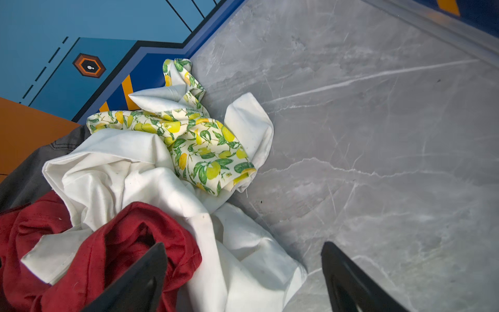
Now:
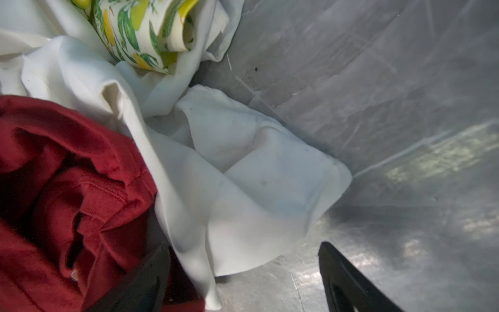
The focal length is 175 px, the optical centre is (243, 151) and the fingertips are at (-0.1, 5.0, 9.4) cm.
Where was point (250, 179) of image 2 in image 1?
[255, 268]
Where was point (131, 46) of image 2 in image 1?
[199, 180]
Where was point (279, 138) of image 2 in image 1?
[271, 246]
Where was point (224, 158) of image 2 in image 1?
[241, 252]
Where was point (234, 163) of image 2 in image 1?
[246, 256]
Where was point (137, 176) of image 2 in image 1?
[191, 257]
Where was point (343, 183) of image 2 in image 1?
[302, 278]
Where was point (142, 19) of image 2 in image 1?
[214, 177]
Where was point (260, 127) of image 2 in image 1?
[262, 238]
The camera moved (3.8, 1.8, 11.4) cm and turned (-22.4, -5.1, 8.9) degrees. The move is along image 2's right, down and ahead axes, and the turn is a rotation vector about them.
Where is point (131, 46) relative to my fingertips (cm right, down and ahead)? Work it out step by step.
In image 1: (199, 180)
Lens distortion: small
Without the rotation = (199, 180) rotated by (22.4, 5.1, -8.9) degrees = (215, 116)
Shift in x = 215 − 131 = 84 px
Pixels from centre = 215 − 243 = -28 px
Depth = (focal length × move right − pixels from centre × move ahead) / shift = (175 × 3.8 − (-28) × 11.4) / 84 = (665 − (-319.2)) / 84 = 984.2 / 84 = 11.7 cm
Right of the camera ≈ -7.5 cm
Down from the camera ≈ -6.5 cm
Offset = (right, down, depth) − fingertips = (-7.5, -6.5, 11.7) − (-0.1, 5.0, 9.4) = (-7.4, -11.5, 2.3) cm
Is that point where the fingertips would close? no
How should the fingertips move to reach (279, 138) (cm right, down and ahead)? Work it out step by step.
In image 1: (271, 246)
Lens distortion: small, but non-square pixels can throw off triangulation
Estimated depth ≈ 10.3 cm
Right of the camera = (x − centre x) × depth / focal length = (279 − 243) × 10.3 / 175 = 2.1 cm
Down from the camera = (y − centre y) × depth / focal length = (138 − 151) × 10.3 / 175 = -0.8 cm
Offset = (right, down, depth) − fingertips = (2.1, -0.8, 10.3) − (-0.1, 5.0, 9.4) = (2.2, -5.8, 0.9) cm
Is that point where the fingertips would close? no
